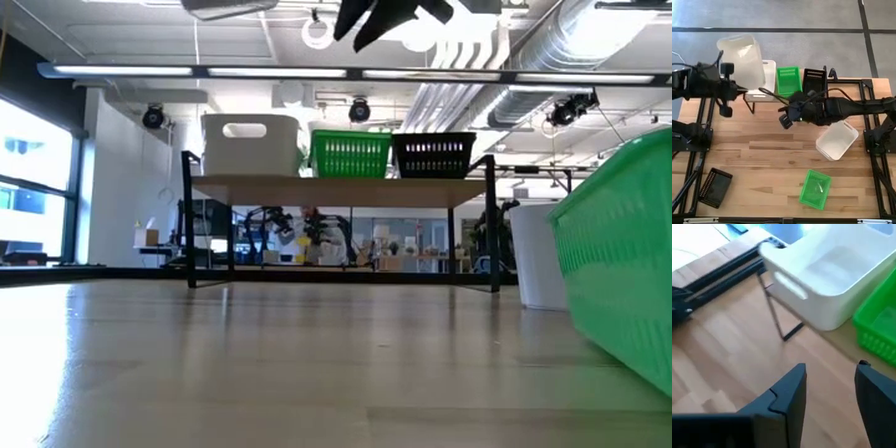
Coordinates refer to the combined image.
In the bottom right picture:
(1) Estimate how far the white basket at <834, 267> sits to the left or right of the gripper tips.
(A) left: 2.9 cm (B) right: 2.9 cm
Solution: (B) right: 2.9 cm
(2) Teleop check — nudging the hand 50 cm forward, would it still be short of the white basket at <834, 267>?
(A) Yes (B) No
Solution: (B) No
